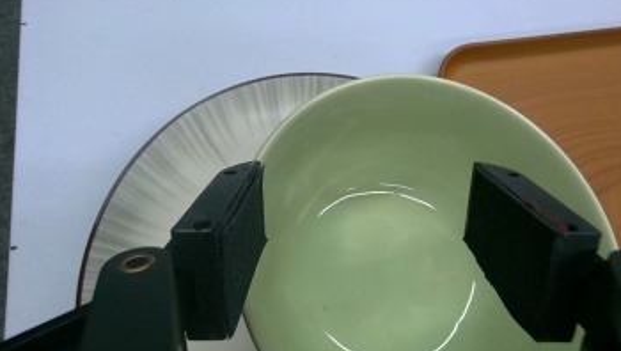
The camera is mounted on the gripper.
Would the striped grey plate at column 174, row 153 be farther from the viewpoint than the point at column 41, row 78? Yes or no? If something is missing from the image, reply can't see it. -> no
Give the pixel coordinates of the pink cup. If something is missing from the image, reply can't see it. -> can't see it
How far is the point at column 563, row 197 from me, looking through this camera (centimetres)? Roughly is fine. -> It's 13 centimetres away.
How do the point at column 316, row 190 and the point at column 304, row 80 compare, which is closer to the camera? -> Should be the point at column 316, row 190.
